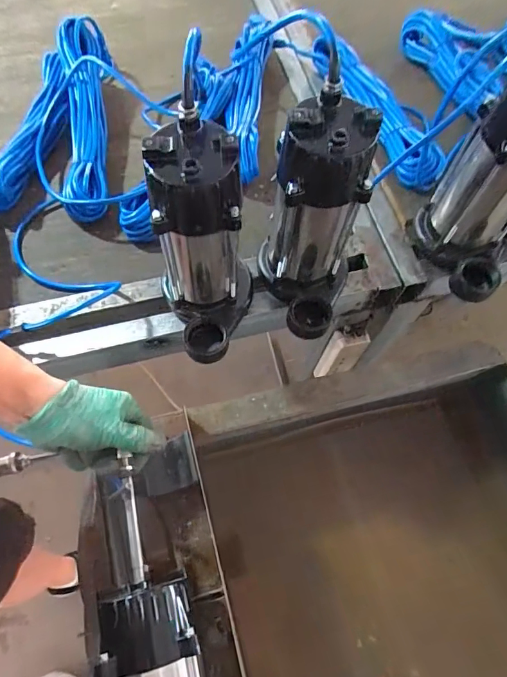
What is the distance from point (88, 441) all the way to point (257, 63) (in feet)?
2.291

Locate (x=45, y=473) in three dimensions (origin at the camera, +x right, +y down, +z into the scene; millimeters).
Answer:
(-637, 413, 1225)

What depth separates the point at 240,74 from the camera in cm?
74.7

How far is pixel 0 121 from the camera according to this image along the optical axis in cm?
77.1

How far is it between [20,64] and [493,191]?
0.876 metres

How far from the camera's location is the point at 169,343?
58.0cm

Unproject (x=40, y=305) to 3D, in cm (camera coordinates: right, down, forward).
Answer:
(-29.6, -4.5, 56.9)

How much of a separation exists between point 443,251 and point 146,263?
42.3cm

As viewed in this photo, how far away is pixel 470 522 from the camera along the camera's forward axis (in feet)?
2.206

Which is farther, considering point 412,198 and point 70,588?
point 70,588

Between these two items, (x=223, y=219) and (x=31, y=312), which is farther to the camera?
(x=31, y=312)

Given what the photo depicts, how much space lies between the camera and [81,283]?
1.926 ft

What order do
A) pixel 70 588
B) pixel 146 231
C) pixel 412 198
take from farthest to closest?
pixel 70 588 → pixel 412 198 → pixel 146 231

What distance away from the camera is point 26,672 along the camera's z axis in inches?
40.11

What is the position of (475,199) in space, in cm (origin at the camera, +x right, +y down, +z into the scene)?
(26.6, -16.5, 52.9)

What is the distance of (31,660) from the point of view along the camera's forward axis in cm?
104.0

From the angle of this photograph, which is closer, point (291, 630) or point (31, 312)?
point (31, 312)

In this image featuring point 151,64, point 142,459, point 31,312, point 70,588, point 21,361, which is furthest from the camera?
point 70,588

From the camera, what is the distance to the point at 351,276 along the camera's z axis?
2.020ft

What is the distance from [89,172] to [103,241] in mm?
105

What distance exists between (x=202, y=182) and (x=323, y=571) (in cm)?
63.9

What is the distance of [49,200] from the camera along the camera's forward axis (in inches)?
25.19

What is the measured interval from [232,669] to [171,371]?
0.961m
